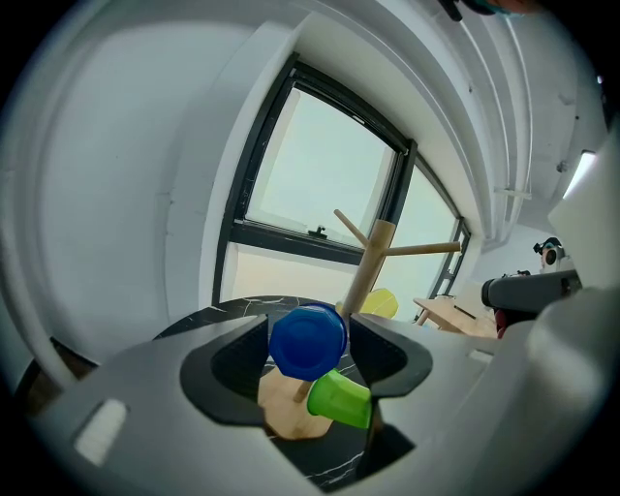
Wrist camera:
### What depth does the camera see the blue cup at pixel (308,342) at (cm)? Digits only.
9.3

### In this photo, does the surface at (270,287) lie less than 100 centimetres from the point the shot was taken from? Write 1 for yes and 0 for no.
1

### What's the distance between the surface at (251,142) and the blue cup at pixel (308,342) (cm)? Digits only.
64.1

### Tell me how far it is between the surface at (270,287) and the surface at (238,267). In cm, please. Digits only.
21.3

